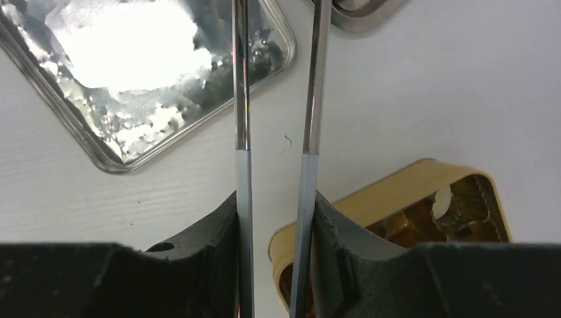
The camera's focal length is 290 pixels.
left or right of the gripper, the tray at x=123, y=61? left
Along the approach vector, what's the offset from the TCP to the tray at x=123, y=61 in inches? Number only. 4.6
